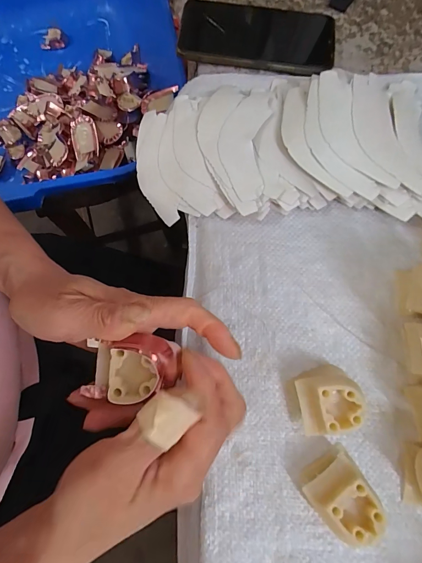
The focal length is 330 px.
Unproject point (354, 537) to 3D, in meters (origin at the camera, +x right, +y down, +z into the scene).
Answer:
(0.086, 0.157, 0.228)

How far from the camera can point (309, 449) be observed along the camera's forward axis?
0.27 meters

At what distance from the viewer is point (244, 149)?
29.8 cm

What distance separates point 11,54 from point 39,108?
0.682 feet

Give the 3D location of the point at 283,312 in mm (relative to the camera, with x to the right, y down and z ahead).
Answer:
(58, 24, 285)

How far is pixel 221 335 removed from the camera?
0.20 meters

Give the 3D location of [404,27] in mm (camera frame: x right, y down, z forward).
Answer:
(214, -287, 374)

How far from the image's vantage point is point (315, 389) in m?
0.25

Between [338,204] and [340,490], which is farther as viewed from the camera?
[338,204]

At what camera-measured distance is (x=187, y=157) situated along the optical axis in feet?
1.00

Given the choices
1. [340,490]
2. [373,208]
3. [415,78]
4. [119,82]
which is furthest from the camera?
[119,82]

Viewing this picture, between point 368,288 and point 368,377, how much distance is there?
0.237ft

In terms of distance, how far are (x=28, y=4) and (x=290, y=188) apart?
0.75m

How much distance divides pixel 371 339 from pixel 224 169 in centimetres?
18.9

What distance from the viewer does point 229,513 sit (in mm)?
252

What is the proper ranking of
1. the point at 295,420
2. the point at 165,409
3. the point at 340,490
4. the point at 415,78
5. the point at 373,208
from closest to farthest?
1. the point at 165,409
2. the point at 340,490
3. the point at 295,420
4. the point at 373,208
5. the point at 415,78

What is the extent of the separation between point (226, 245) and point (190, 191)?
61 millimetres

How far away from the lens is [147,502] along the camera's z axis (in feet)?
0.53

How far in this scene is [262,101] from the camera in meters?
0.31

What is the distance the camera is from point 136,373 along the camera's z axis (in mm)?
190

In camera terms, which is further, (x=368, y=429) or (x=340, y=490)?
(x=368, y=429)

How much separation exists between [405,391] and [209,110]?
29.3cm

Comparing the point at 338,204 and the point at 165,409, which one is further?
the point at 338,204
